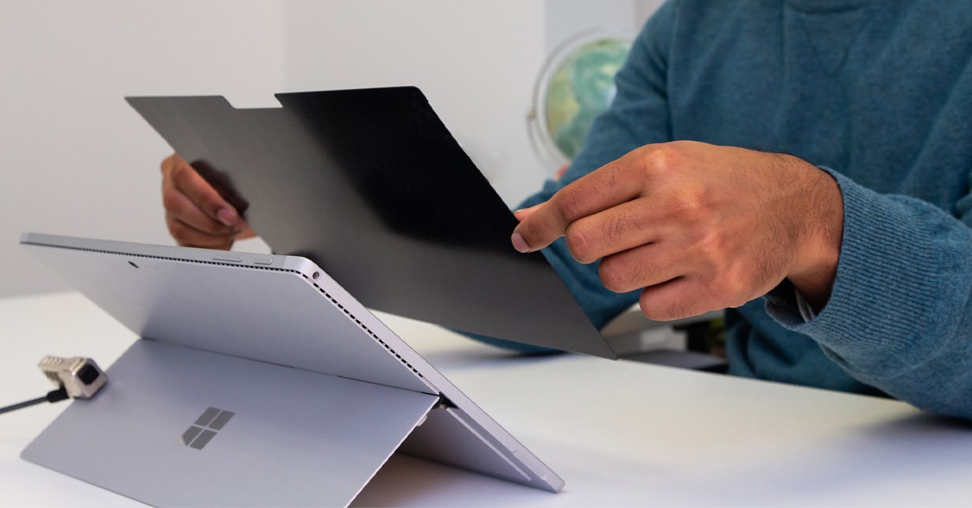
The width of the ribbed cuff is 100mm.
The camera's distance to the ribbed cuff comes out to 729mm.
